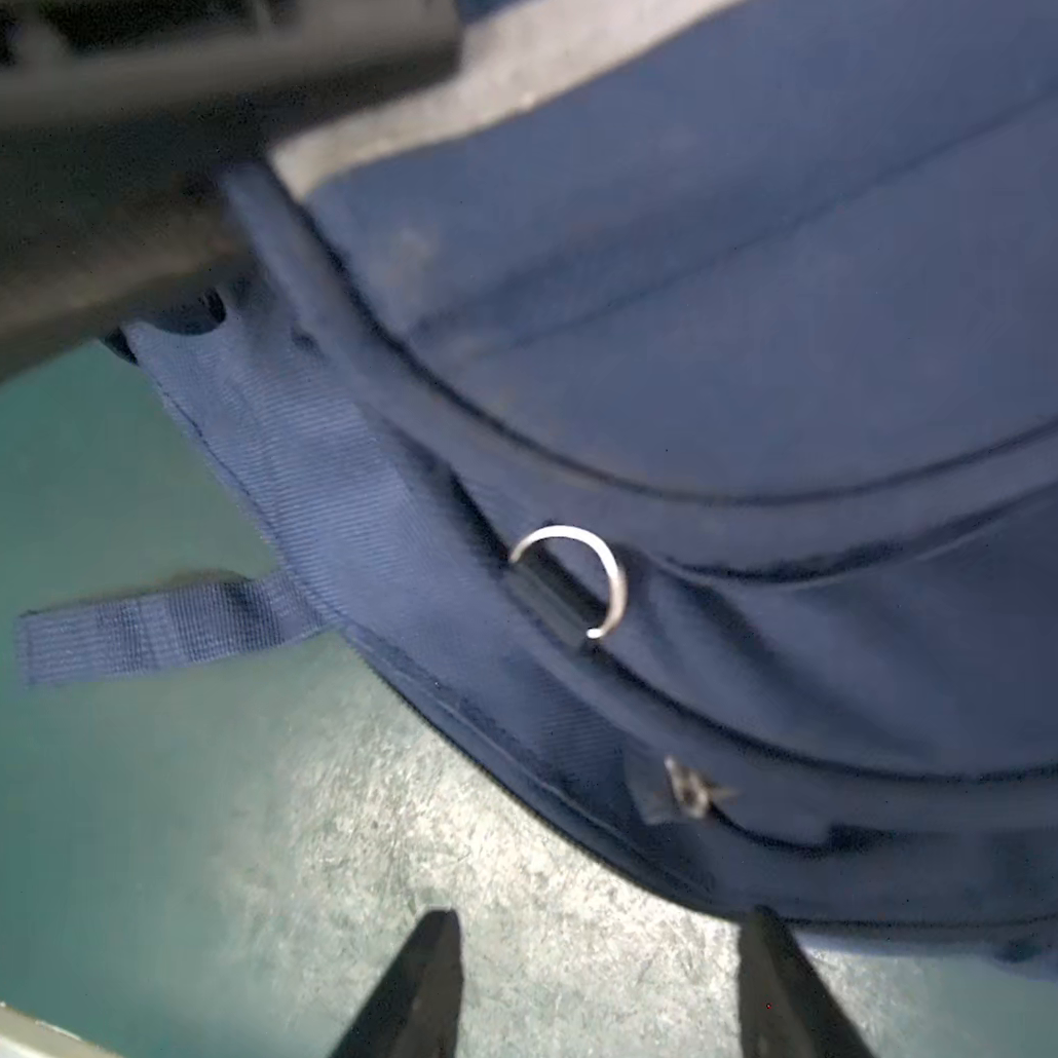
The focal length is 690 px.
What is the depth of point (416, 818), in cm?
23.4
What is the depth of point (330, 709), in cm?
23.7
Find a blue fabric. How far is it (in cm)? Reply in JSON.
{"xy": [212, 619], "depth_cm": 24.0}
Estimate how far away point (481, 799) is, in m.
0.231
